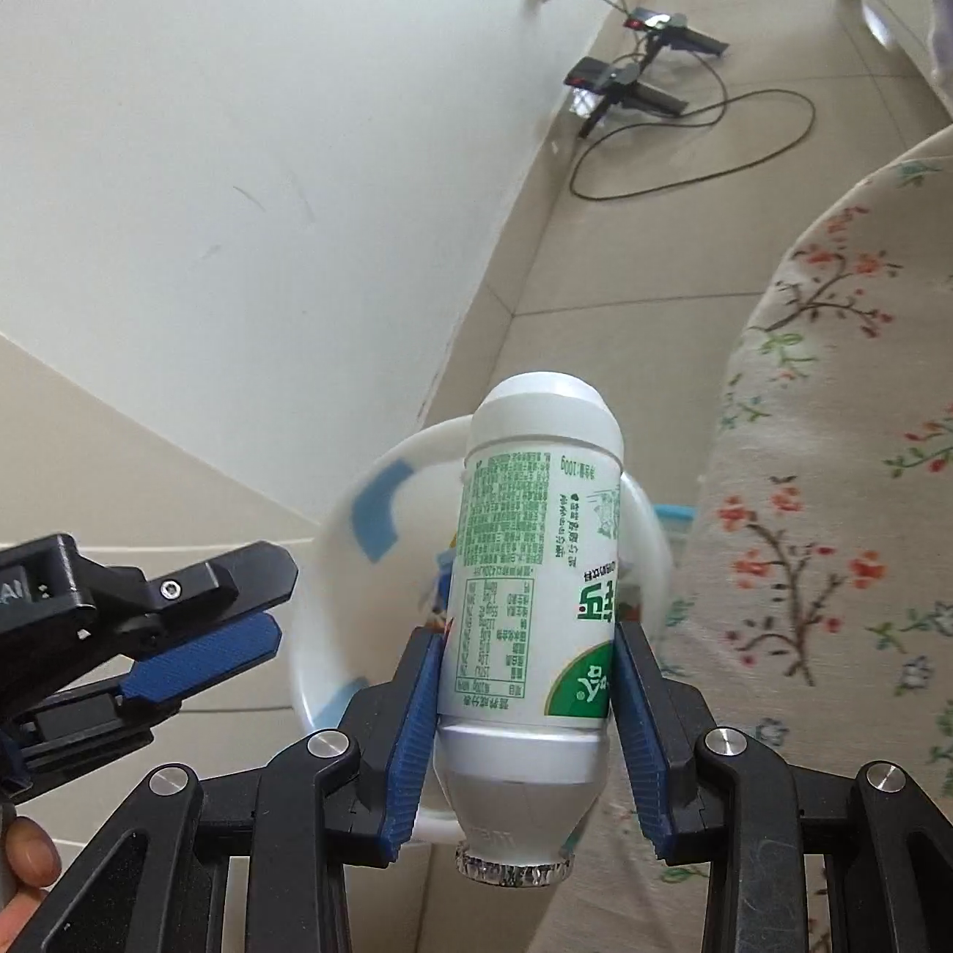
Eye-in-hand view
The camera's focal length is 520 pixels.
The distance between the lens and the white bin is twenty-six centimetres.
Edge to edge, the small white bottle spans three centimetres.
The segment joining the white bin @ (336, 580) and the flowered cloth @ (930, 477) has a length of twenty-seven centimetres.
Looking through the camera, the small white bottle is about ten centimetres away.
